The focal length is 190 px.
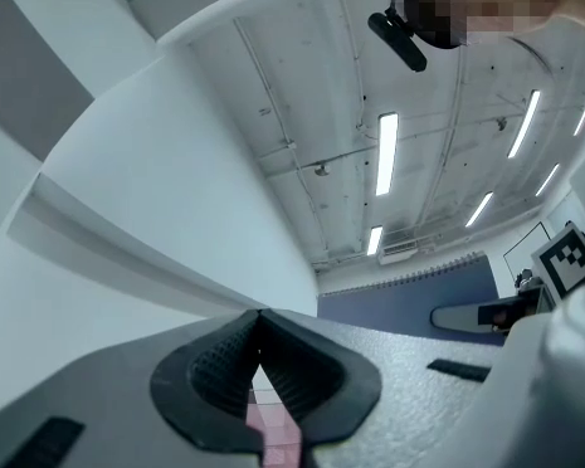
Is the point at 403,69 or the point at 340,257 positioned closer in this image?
the point at 403,69

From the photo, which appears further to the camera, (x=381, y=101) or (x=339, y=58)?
(x=381, y=101)

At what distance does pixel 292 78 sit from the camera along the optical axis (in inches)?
63.41

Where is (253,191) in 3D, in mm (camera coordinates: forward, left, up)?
(1787, 373, 411)

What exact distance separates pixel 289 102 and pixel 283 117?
19.1 centimetres

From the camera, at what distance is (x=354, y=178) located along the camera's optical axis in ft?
9.520

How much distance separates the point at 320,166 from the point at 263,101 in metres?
0.982

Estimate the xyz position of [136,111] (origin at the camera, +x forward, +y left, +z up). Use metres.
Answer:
(0.513, 0.613, 0.499)

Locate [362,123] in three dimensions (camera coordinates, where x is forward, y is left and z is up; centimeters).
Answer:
(206.4, -88.8, 129.0)

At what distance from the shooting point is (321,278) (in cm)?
574.7

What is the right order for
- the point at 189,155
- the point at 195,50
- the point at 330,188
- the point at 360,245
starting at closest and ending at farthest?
the point at 189,155
the point at 195,50
the point at 330,188
the point at 360,245

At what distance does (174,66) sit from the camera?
781 millimetres

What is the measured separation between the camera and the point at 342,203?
11.449 ft

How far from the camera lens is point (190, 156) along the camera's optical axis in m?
0.863

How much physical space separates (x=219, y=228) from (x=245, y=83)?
1.399 m

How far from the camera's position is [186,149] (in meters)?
0.838

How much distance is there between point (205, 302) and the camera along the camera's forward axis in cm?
99.3

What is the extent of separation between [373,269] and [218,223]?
17.658ft

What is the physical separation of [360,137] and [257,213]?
1.650 metres

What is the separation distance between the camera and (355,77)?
161.9 centimetres

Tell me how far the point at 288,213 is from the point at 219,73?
2304 millimetres

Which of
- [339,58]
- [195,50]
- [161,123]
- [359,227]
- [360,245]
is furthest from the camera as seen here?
[360,245]

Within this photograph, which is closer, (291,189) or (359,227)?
(291,189)
